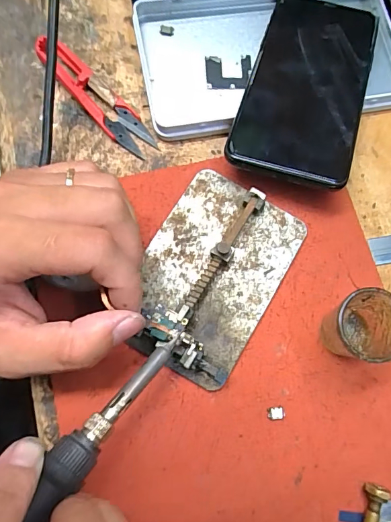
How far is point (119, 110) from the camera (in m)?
0.255
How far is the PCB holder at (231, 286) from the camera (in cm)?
23.4
